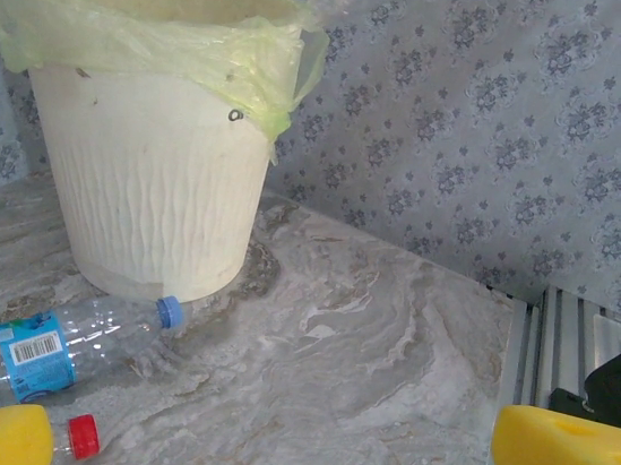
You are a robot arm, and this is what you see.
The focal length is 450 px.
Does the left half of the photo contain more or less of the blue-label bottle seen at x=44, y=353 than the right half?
more

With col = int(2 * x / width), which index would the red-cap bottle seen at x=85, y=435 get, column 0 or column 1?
column 0

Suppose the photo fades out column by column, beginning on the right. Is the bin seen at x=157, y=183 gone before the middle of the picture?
no

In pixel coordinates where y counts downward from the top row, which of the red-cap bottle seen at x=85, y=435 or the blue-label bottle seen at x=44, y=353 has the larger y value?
the red-cap bottle

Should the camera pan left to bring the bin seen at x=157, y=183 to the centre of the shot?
yes

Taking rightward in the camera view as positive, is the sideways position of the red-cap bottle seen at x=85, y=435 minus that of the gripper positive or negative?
negative

